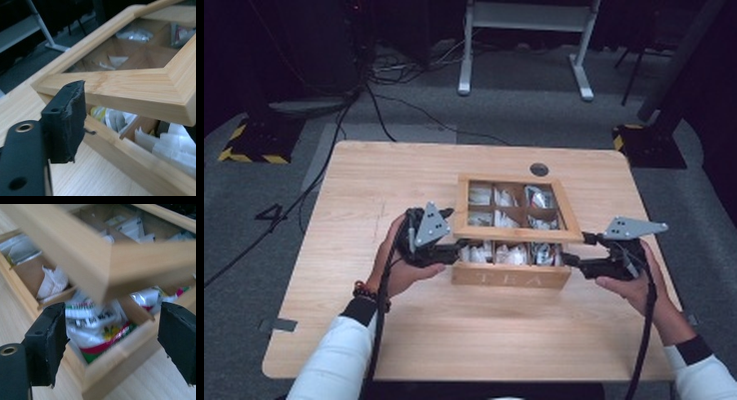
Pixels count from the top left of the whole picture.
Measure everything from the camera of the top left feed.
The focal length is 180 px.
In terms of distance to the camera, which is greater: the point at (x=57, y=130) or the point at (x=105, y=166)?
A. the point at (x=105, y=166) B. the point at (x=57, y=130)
A
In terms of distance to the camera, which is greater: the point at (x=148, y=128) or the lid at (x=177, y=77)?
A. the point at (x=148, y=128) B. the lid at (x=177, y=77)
A
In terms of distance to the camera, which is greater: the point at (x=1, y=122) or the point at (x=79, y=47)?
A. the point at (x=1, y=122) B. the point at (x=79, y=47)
B
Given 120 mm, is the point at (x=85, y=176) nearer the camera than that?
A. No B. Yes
A
